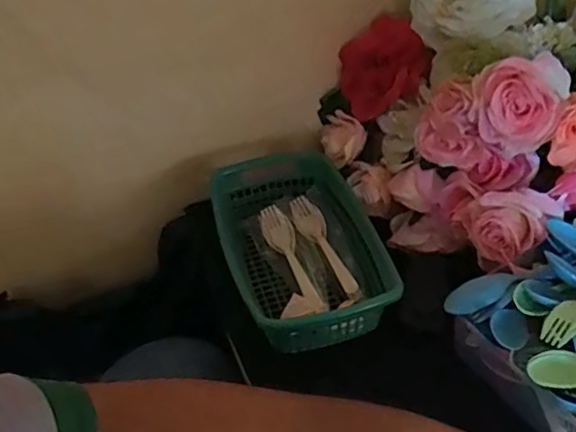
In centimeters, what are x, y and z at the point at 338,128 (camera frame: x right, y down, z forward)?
(6.4, -10.4, 73.3)

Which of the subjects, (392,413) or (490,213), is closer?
(392,413)

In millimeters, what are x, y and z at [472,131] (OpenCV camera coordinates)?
(178, -79, 559)

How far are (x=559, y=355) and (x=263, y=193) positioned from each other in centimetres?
38.1

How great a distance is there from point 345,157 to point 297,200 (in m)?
0.08

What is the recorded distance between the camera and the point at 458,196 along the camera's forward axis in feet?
2.03

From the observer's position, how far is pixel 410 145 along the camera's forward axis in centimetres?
65.9

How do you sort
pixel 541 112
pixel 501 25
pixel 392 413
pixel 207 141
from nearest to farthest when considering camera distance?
pixel 392 413, pixel 541 112, pixel 501 25, pixel 207 141

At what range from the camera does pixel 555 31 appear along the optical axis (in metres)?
0.64

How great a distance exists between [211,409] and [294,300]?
0.770 ft

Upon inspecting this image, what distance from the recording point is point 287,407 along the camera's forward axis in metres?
0.36

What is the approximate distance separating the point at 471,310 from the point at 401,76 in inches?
11.35

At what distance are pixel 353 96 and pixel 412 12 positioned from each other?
0.364 ft

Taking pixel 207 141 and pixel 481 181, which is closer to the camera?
pixel 481 181

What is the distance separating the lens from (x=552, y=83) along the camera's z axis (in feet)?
1.71

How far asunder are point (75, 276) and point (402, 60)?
481mm

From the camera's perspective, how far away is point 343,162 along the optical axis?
71.9cm

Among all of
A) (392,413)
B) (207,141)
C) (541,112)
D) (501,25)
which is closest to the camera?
(392,413)

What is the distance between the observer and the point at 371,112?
689 millimetres

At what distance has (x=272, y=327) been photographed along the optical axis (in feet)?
1.66

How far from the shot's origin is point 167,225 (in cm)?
75.3

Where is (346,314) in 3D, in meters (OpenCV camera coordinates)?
(0.052, 0.088, 0.501)

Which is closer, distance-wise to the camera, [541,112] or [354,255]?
[541,112]
